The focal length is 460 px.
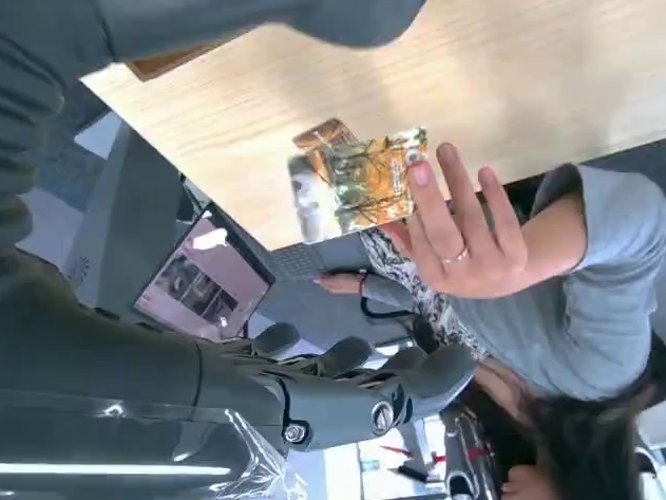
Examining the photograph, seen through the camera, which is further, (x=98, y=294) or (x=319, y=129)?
(x=98, y=294)

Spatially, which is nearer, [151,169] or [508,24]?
[508,24]

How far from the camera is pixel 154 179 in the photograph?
50.00 inches

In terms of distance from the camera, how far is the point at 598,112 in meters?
0.461

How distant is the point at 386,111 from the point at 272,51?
0.124 m

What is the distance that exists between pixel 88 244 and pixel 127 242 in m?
0.099

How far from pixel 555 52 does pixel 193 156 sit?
1.147ft

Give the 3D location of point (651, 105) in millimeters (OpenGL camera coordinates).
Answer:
(324, 147, -458)

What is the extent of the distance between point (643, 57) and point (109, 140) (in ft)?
4.354

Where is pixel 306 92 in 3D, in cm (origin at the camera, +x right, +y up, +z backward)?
(-2.4, 14.0, -40.8)

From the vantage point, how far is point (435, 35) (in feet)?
1.208

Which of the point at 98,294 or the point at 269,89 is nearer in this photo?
the point at 269,89

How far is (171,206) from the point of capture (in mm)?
1298

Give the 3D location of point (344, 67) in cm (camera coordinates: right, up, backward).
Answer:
(1.0, 15.5, -38.8)

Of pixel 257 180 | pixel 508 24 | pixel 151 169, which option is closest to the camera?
pixel 508 24

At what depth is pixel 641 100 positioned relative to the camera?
450 millimetres

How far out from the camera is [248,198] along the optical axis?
20.81 inches

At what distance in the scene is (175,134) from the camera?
0.434 metres

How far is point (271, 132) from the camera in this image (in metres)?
0.445

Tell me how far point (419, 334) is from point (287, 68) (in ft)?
2.111

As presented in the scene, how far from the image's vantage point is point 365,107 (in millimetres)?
429

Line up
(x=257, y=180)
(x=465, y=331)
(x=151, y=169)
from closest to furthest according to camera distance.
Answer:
(x=257, y=180) → (x=465, y=331) → (x=151, y=169)

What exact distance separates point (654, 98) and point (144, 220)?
1.107 meters
